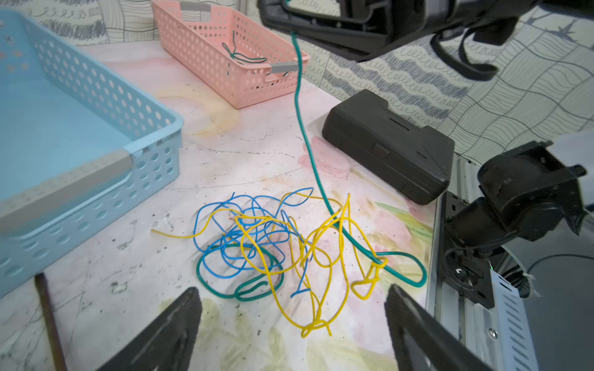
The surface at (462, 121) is 2.8 inches above the work surface.
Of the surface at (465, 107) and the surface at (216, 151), the surface at (216, 151) is lower.
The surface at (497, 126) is 3.8 inches above the work surface.
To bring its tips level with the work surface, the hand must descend 5.0 inches.
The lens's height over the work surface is 8.9 inches.
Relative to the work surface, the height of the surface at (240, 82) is 2.2 inches.
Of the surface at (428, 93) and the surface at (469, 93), the surface at (469, 93) is higher.
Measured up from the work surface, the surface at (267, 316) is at 0.0 inches.
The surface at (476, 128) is 2.9 inches above the work surface.
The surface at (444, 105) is 3.3 inches above the work surface.
